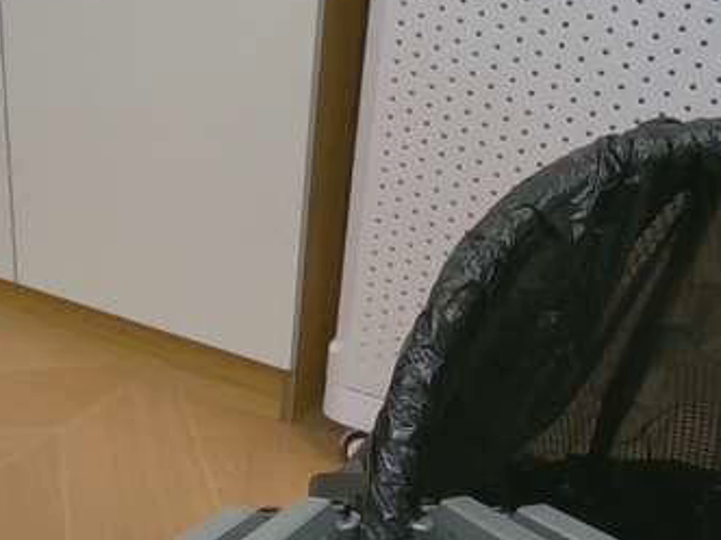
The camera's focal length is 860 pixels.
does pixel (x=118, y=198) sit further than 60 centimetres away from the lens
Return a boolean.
true
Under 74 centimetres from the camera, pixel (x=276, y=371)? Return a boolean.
false
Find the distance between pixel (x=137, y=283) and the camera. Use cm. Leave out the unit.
96.4
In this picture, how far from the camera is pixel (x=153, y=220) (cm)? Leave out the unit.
92.8
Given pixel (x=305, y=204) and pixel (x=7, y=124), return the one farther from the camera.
pixel (x=7, y=124)
